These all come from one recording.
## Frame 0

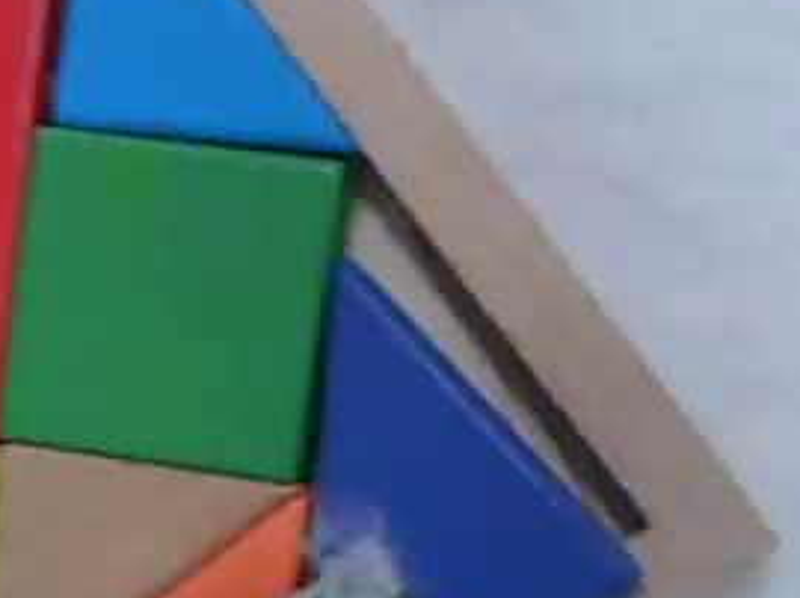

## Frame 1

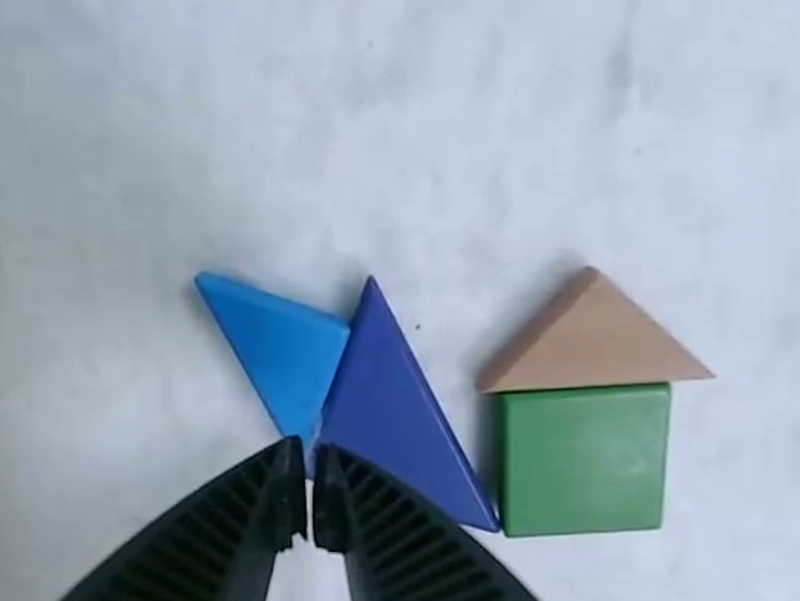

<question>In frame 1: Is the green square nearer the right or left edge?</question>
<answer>Right</answer>
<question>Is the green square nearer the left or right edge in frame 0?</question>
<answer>Left</answer>
